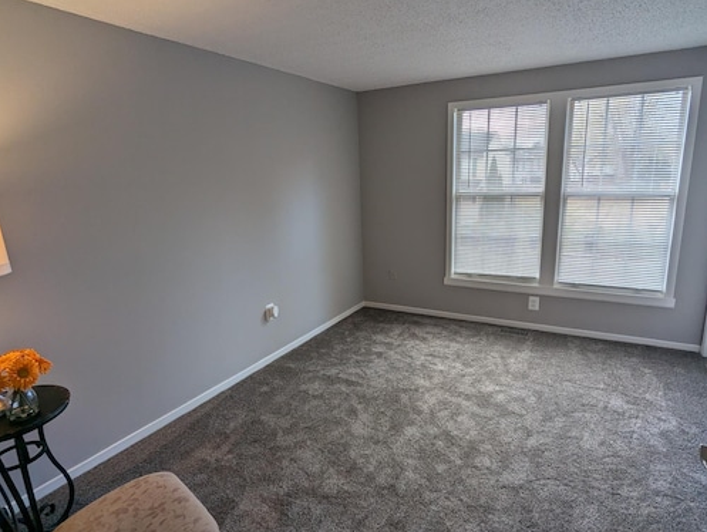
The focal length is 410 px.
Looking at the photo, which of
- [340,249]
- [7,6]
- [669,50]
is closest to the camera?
[7,6]

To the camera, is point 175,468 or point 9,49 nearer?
point 9,49

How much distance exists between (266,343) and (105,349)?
1.35 metres

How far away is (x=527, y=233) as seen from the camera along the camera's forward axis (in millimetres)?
3870

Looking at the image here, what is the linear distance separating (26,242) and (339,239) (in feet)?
9.09

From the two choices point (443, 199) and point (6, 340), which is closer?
point (6, 340)

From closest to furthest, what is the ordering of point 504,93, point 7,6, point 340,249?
point 7,6 → point 504,93 → point 340,249

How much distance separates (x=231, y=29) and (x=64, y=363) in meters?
2.05

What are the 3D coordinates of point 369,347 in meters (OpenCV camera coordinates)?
(0.15, 0.75, 3.76)

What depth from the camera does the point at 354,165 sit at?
450 cm

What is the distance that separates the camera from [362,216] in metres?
4.69

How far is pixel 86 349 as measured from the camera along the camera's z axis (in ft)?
7.38

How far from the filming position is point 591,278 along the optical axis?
12.0 feet

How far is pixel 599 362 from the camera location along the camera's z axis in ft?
10.7

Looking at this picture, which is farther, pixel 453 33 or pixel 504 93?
pixel 504 93

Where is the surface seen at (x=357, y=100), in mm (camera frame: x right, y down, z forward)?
(50, -1765, 4428)

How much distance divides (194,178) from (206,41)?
0.85 metres

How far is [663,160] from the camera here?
322 centimetres

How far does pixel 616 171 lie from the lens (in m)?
3.40

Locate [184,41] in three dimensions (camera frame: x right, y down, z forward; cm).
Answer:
(-104, -138, 260)

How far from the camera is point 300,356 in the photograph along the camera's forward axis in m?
3.63

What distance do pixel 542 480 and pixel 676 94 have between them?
299cm

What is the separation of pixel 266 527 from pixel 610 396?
2375mm
